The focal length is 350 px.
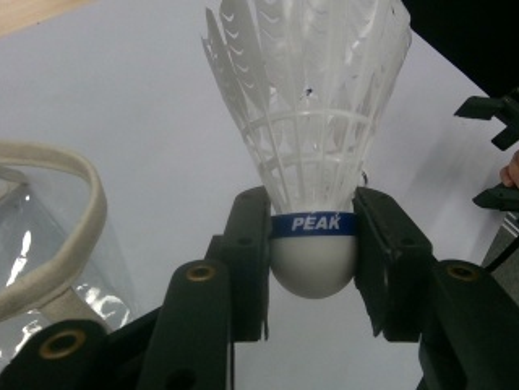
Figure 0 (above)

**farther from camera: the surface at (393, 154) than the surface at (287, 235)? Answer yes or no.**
Yes.

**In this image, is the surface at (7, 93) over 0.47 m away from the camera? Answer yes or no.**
No.

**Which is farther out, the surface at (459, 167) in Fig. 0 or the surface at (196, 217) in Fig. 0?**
The surface at (459, 167) in Fig. 0.

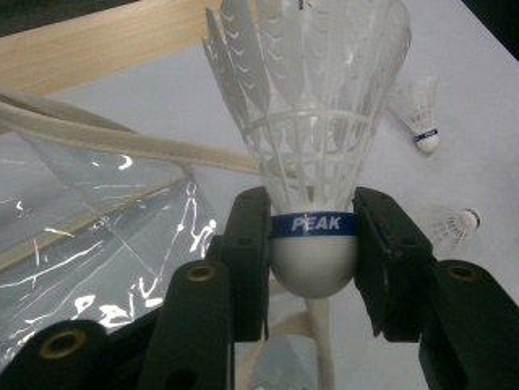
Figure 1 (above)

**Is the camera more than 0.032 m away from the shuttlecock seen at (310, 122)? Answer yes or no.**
Yes.

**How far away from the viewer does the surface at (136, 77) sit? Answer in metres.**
It's roughly 0.373 m from the lens.

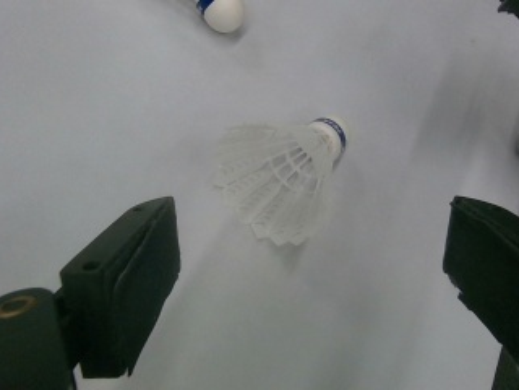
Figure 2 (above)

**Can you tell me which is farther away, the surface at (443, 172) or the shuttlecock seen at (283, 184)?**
The surface at (443, 172) is further away.

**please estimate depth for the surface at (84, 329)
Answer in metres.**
0.063 m or so.

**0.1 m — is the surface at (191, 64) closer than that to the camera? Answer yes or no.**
No.

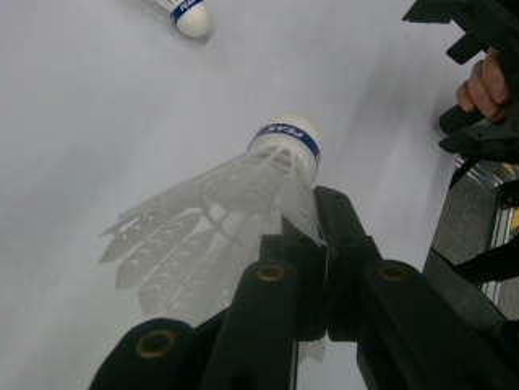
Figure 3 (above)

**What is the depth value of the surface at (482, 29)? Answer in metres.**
Its depth is about 0.238 m.

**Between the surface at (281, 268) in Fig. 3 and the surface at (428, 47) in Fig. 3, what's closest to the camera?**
The surface at (281, 268) in Fig. 3 is closer to the camera.

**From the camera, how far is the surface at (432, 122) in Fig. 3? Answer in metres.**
It's about 0.342 m away.

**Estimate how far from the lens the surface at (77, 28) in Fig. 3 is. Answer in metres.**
Looks like 0.240 m.

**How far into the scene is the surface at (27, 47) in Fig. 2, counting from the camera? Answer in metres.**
The depth is 0.184 m.

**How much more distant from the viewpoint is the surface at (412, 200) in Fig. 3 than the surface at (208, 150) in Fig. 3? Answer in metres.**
The surface at (412, 200) in Fig. 3 is farther by 0.057 m.

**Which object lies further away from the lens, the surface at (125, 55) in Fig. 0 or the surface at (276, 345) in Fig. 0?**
The farther one is the surface at (125, 55) in Fig. 0.

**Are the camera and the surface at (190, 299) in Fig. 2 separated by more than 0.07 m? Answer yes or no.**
Yes.

